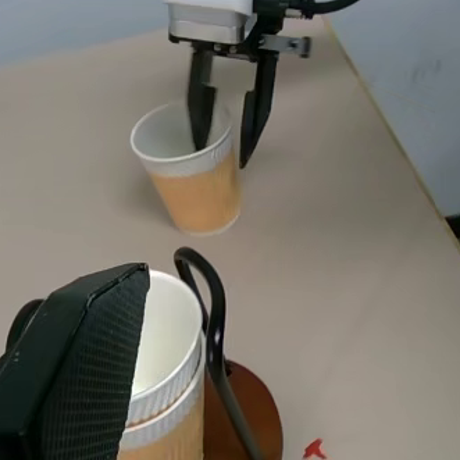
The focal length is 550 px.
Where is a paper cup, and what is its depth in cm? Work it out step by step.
Position in the image: (196, 182)
Edge pixels: (177, 102), (193, 233)
Span in the image = sqrt((193 - 177)^2 + (233 - 102)^2) = 132 px
True span ≈ 9.7 cm
Distance = focal length * true span / span in the image = 550 * 9.7 / 132 = 40.4 cm
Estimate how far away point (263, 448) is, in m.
0.292
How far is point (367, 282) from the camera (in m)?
0.365
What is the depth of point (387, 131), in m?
0.466
